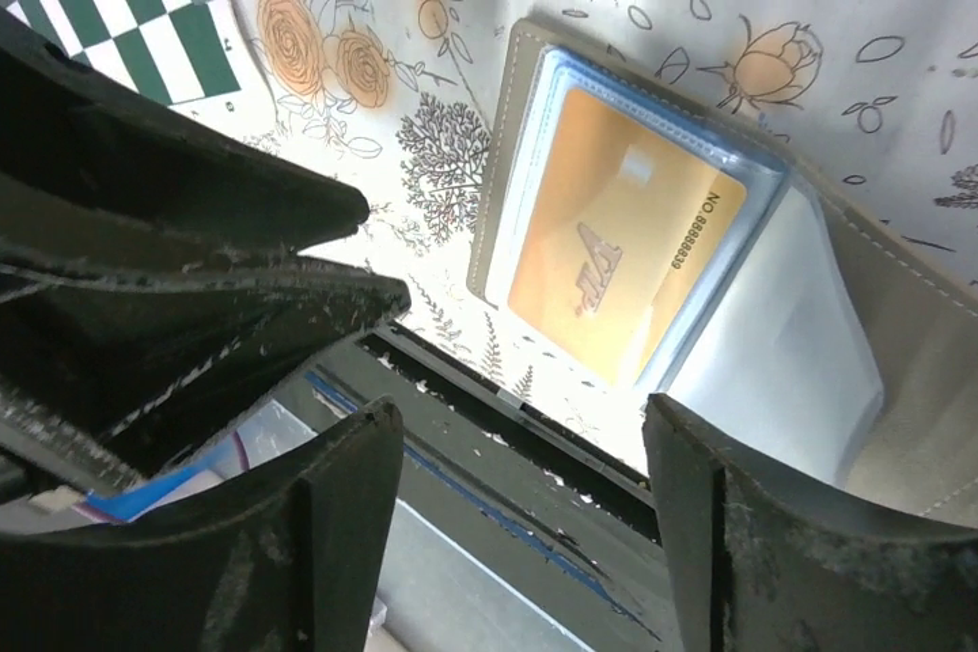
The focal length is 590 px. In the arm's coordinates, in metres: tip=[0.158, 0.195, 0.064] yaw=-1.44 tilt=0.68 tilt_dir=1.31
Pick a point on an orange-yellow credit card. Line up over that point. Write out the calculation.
Orange-yellow credit card: at (637, 207)
Where the gripper would land: (623, 312)
Gap right in the image ≈ 0.002 m
Gap up in the image ≈ 0.036 m
Image right, in the arm's axes = (cos(yaw), sin(yaw)) = (cos(-1.44), sin(-1.44)) = (0.130, -0.991)
Image up, in the arm's axes = (-sin(yaw), cos(yaw)) = (0.991, 0.130)
Move = gap right × image right + gap up × image up = 0.002 × (0.130, -0.991) + 0.036 × (0.991, 0.130) = (0.036, 0.003) m
Target = tip + move = (0.158, 0.195) + (0.036, 0.003) = (0.194, 0.198) m
Distance to move = √(0.036² + 0.003²) = 0.036 m
Lined up to begin with (within 0.02 m)? 0.036 ≥ 0.02, so no
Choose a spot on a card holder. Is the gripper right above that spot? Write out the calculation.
Card holder: at (917, 472)
Where the gripper would land: (623, 312)
Gap right in the image ≈ 0.086 m
Gap up in the image ≈ -0.012 m
Image right, in the arm's axes = (cos(yaw), sin(yaw)) = (cos(-1.44), sin(-1.44)) = (0.130, -0.991)
Image up, in the arm's axes = (-sin(yaw), cos(yaw)) = (0.991, 0.130)
Move = gap right × image right + gap up × image up = 0.086 × (0.130, -0.991) + (-0.012) × (0.991, 0.130) = (-0.001, -0.087) m
Target = tip + move = (0.158, 0.195) + (-0.001, -0.087) = (0.157, 0.108) m
Distance to move = √((-0.001)² + (-0.087)²) = 0.087 m
Lined up (within 0.02 m)? 0.087 ≥ 0.02, so no
